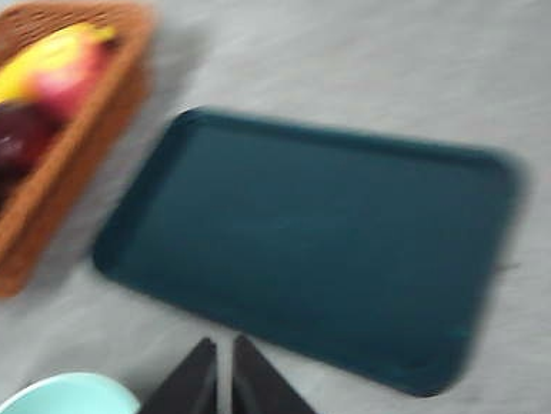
The tray located at (324, 241) and the apple located at (70, 80): which one is nearer to the camera? Answer in a sentence.
=> The tray located at (324, 241) and the apple located at (70, 80) differ in depth, and the closer of them is the tray.
How long would a straight line from the banana located at (10, 84) to the dark purple fruit located at (14, 134) be? Answer in a sentence.
=> A string stretched from the banana located at (10, 84) to the dark purple fruit located at (14, 134) would measure 3.2 inches.
What is the depth value of the surface at (453, 149)? Answer in a sentence.
=> The range from the camera to the surface at (453, 149) is 16.5 inches.
Can you see whether the banana located at (10, 84) or the surface at (231, 199) is farther from the camera? Answer in a sentence.
=> In terms of distance to the camera, between the banana located at (10, 84) and the surface at (231, 199) the larger belongs to the banana located at (10, 84).
Can you tell if the dark purple fruit located at (14, 134) is more than 8.7 inches away from the camera?
=> Yep.
